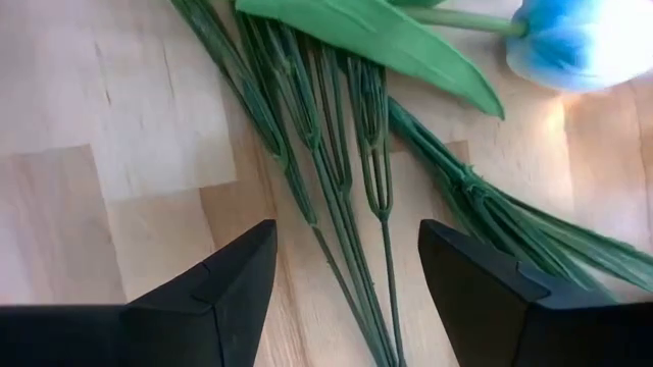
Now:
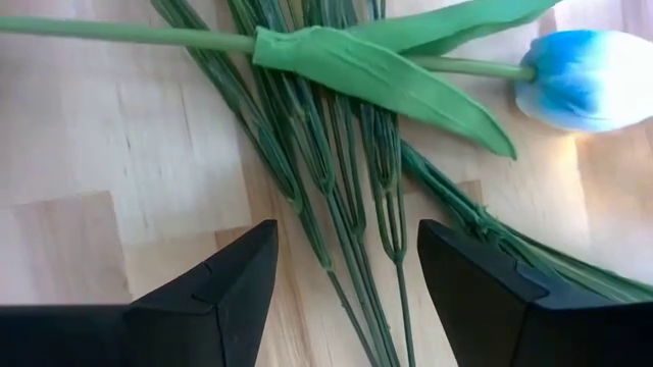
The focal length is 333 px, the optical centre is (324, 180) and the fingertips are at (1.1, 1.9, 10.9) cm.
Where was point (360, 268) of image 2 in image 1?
[346, 227]
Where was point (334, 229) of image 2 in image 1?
[320, 185]
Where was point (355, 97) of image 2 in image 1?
[342, 48]
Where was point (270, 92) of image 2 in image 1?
[255, 42]
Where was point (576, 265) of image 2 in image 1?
[558, 224]
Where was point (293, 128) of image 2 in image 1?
[278, 82]
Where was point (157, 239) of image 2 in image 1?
[140, 194]
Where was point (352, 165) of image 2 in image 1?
[338, 120]
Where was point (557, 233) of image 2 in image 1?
[542, 195]
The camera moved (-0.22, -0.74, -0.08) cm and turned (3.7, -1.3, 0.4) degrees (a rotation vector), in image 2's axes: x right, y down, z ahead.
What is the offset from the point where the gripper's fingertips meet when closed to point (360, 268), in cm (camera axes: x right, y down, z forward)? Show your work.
Same point in image 1: (346, 227)
Lens distortion: small
With the camera's turn undone = (346, 227) rotated by (-3.7, 1.3, -0.4) degrees = (354, 249)
Disparity in y = 249 - 268 = -19 px
Pixels from centre = 249 - 180 = 69 px
Depth = (focal length * move down - pixels from centre * move ahead) / disparity = (333 * (-0.74) - 69 * (-0.08)) / (-19) = (-246.42 - (-5.52)) / (-19) = -240.9 / (-19) = 12.7 cm
Right of the camera = (x - centre x) * depth / focal length = (360 - 324) * 12.7 / 333 = 1.4 cm
Down from the camera = (y - centre y) * depth / focal length = (268 - 180) * 12.7 / 333 = 3.4 cm
From the fingertips = (right, down, depth) - fingertips = (1.4, 3.4, 12.7) - (1.1, 1.9, 10.9) = (0.3, 1.5, 1.8) cm
If I closed now, would that point be between the fingertips? no
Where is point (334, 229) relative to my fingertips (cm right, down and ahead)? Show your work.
Same point in image 1: (320, 185)
Lens distortion: small
With the camera's turn undone = (320, 185) rotated by (-3.7, 1.3, -0.4) degrees = (328, 207)
Disparity in y = 207 - 229 = -22 px
Pixels from centre = 207 - 180 = 27 px
Depth = (focal length * move down - pixels from centre * move ahead) / disparity = (333 * (-0.74) - 27 * (-0.08)) / (-22) = (-246.42 - (-2.16)) / (-22) = -244.26 / (-22) = 11.1 cm
Right of the camera = (x - centre x) * depth / focal length = (334 - 324) * 11.1 / 333 = 0.3 cm
Down from the camera = (y - centre y) * depth / focal length = (229 - 180) * 11.1 / 333 = 1.6 cm
From the fingertips = (right, down, depth) - fingertips = (0.3, 1.6, 11.1) - (1.1, 1.9, 10.9) = (-0.8, -0.3, 0.2) cm
If I closed now, would that point be between the fingertips? yes
